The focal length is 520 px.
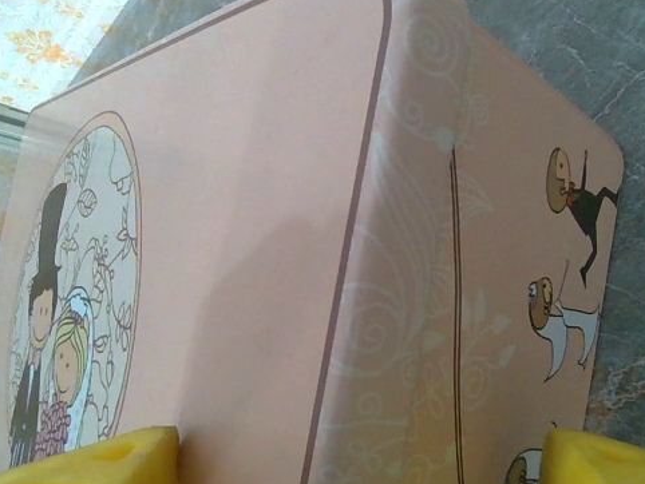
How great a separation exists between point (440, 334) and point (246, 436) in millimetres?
35

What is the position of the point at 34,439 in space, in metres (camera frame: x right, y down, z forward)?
(-0.085, 0.059, 0.160)

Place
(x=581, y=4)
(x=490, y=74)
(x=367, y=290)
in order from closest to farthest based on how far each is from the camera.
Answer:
(x=367, y=290)
(x=490, y=74)
(x=581, y=4)

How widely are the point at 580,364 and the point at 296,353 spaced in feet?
0.251

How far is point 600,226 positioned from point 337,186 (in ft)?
0.247

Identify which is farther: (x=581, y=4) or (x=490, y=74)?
(x=581, y=4)

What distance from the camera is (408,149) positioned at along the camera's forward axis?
0.073 meters

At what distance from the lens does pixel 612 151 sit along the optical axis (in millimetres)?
120

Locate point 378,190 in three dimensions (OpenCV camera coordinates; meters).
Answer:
(0.008, -0.007, 0.072)

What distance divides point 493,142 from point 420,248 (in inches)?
1.15

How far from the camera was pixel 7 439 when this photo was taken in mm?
181

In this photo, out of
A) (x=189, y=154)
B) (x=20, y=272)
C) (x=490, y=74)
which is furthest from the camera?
(x=20, y=272)

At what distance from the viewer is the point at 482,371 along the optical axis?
93 mm

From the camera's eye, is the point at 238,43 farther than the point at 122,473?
Yes

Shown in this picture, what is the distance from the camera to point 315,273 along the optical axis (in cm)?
7.6

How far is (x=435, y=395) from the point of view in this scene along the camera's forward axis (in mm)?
85

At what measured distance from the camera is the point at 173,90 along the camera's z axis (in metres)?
0.126

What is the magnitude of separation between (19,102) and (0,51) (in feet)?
0.292

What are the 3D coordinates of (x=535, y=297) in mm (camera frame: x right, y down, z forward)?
(43, 11, 103)

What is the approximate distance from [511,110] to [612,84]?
56 millimetres

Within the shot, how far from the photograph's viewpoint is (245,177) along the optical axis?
0.095m

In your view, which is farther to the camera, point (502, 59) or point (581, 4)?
point (581, 4)

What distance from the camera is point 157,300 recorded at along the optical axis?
0.367 ft
